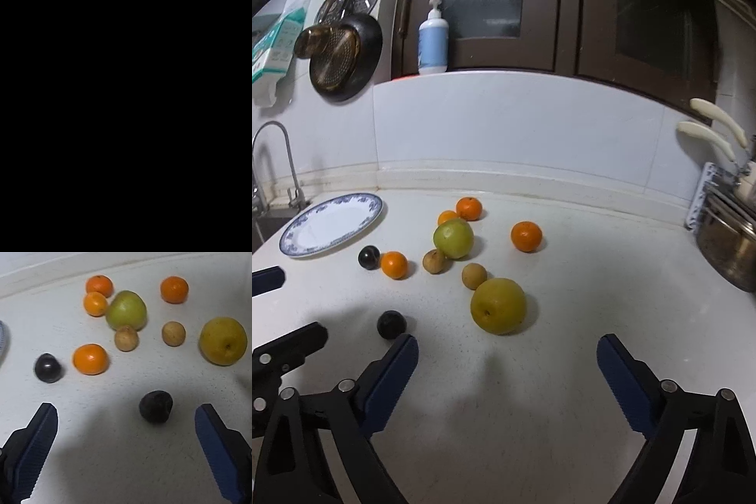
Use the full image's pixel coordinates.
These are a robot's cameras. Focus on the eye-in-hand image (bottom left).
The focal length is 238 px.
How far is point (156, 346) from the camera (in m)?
0.267
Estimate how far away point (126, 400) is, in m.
0.211
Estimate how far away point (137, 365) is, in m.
0.245
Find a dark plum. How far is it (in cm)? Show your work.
Location: (156, 406)
Opposite edges: (150, 423), (160, 390)
Size in the image = √((160 − 150)² + (423 − 390)²) = 34 px
Actual size ≈ 2.7 cm
Distance from the camera = focal length × actual size / size in the image = 238 × 2.7 / 34 = 18.9 cm
